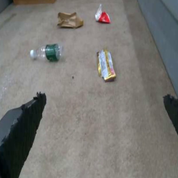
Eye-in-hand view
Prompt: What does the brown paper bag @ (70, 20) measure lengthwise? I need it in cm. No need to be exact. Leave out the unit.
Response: 17

